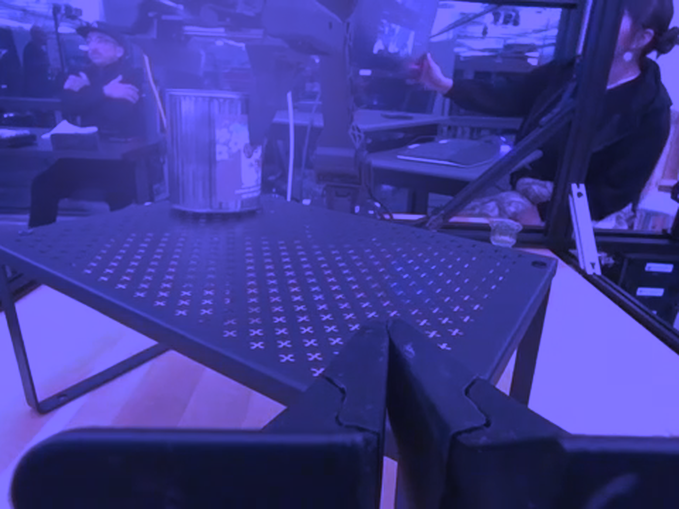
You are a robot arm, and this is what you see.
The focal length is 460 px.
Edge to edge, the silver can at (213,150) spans 61 millimeters.
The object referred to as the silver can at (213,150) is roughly 91 millimeters long.
